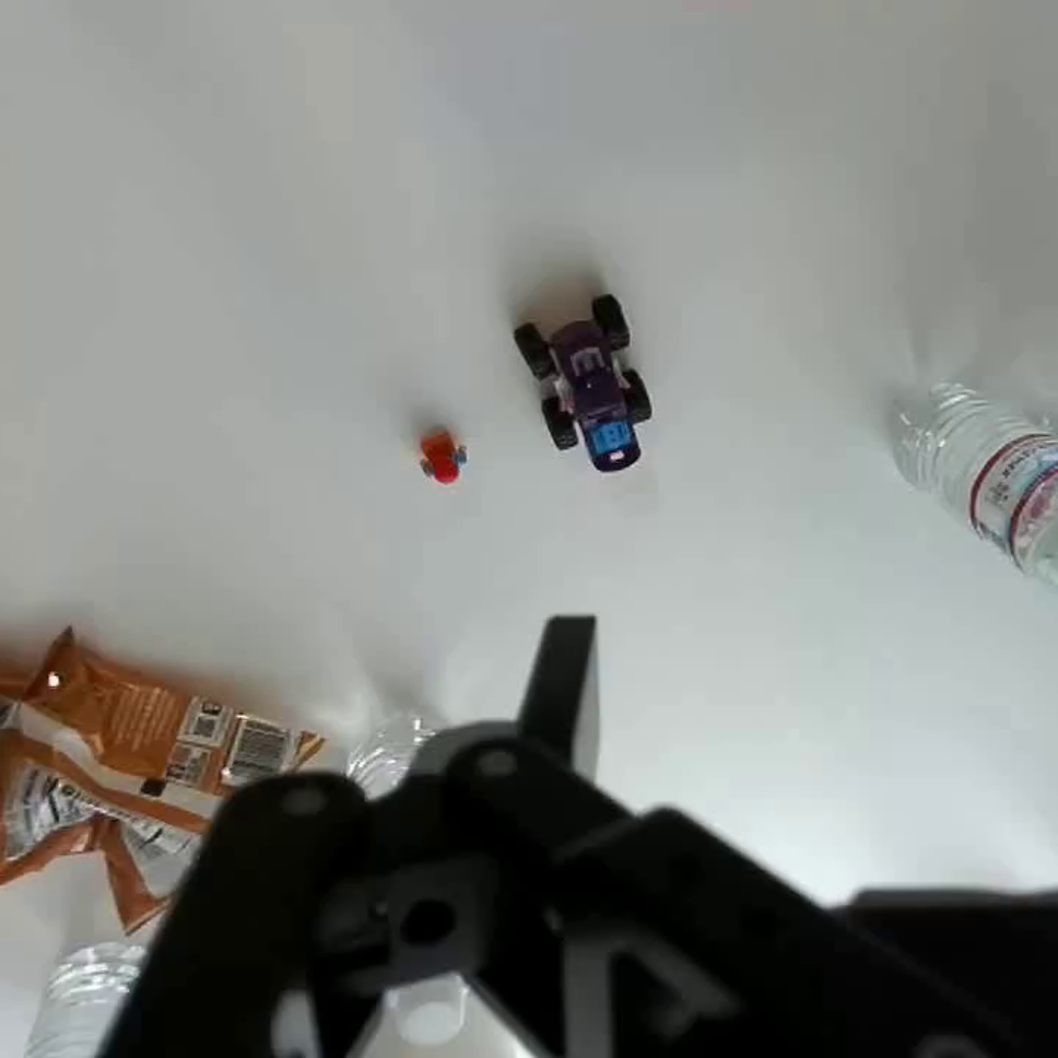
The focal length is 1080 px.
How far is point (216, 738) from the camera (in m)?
0.550
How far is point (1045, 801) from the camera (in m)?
0.783
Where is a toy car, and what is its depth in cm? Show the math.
Pixel: (594, 409)
Opposite edges: (568, 324), (621, 469)
Span in the image = sqrt((621 - 568)^2 + (469 - 324)^2) = 154 px
Real span ≈ 7.4 cm
Depth = focal length * real span / span in the image = 1080 * 7.4 / 154 = 51.9 cm
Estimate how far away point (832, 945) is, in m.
0.081
